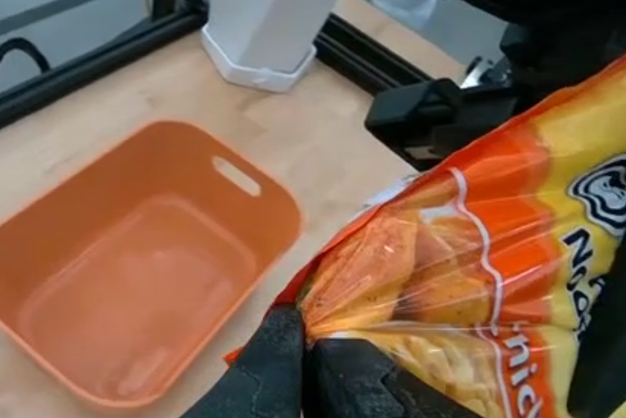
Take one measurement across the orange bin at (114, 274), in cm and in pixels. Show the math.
True span ≈ 15.4 cm
Edges: (58, 187), (219, 325)
Span in the image = sqrt((219 - 58)^2 + (325 - 187)^2) = 212 px
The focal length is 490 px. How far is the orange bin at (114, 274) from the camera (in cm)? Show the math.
Distance = focal length * true span / span in the image = 490 * 15.4 / 212 = 35.6 cm
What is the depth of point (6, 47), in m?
1.287
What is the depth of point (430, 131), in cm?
18.0
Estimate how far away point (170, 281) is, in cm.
38.9
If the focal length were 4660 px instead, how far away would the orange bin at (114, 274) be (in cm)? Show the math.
Distance = focal length * true span / span in the image = 4660 * 15.4 / 212 = 338.5 cm
